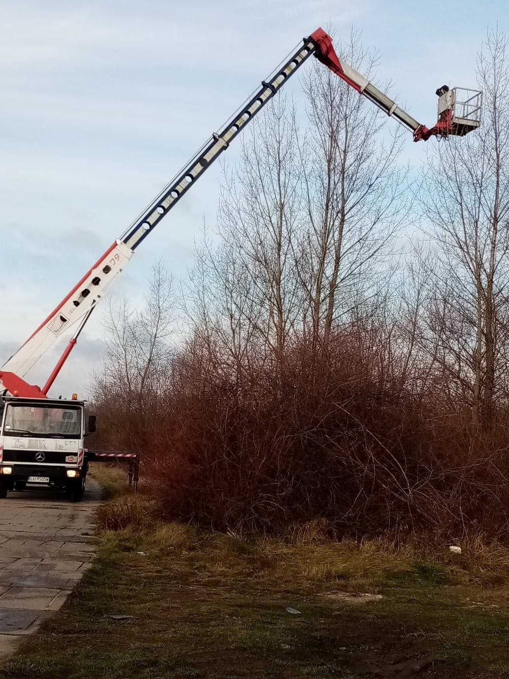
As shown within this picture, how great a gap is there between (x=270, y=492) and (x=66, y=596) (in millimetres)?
5121

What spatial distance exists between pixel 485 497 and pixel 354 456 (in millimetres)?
2259

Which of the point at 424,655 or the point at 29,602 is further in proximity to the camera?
the point at 29,602

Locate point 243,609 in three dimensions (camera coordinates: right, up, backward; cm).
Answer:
(-12, -293, -841)

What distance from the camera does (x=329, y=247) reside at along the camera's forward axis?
743 inches

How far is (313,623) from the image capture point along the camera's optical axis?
7.78m

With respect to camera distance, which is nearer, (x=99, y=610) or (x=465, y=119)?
(x=99, y=610)

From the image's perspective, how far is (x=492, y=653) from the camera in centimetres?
673

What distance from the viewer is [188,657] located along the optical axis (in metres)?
6.22

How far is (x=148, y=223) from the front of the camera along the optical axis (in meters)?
17.9

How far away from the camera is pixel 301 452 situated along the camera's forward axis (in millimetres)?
13159

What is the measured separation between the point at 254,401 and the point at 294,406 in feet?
2.48

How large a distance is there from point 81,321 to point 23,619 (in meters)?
11.4

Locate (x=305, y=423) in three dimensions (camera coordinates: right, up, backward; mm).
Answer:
(879, -1444, -13201)

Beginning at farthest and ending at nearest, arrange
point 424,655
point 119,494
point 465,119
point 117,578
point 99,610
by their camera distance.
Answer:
point 119,494 > point 465,119 > point 117,578 > point 99,610 > point 424,655

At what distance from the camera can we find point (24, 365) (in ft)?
60.3

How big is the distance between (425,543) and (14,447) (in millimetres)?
10423

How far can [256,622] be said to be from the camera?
7698 millimetres

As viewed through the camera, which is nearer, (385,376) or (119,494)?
(385,376)

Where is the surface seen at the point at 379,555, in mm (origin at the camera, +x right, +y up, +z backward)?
(1876, -3233, -11591)

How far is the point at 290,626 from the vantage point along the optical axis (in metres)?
7.56

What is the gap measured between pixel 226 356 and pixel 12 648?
8336mm

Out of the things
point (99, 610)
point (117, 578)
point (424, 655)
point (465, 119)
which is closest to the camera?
point (424, 655)
